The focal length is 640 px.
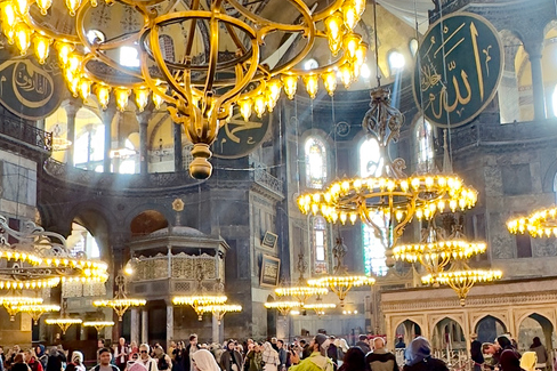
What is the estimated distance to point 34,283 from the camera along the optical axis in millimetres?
11229

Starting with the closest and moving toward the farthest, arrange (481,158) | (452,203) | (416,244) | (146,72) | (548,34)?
1. (146,72)
2. (452,203)
3. (416,244)
4. (481,158)
5. (548,34)

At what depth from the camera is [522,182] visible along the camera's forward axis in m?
17.4

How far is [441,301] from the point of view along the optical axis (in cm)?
1352

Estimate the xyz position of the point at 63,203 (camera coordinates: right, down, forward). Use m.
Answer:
(-6.53, 0.56, 19.39)

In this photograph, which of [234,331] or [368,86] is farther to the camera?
[368,86]

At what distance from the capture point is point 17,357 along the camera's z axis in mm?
8340

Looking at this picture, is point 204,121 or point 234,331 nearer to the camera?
point 204,121

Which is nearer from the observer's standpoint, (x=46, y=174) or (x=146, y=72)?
(x=146, y=72)

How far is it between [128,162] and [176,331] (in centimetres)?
753

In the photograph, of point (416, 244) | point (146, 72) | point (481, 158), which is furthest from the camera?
point (481, 158)

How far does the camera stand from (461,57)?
8.71 meters

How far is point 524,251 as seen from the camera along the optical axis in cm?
1688

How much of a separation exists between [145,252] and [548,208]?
12.5 metres

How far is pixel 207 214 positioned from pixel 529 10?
11.0 meters

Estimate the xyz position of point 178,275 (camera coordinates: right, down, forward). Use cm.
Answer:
(-284, 257, 1809)

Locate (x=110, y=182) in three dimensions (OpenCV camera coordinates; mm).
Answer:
(-5331, -104, 20236)

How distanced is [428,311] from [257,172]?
27.5ft

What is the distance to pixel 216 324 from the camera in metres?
18.4

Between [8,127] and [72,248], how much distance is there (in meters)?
11.0

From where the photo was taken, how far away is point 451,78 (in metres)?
9.00

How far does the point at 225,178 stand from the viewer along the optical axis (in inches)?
785

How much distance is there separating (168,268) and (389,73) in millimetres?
10853
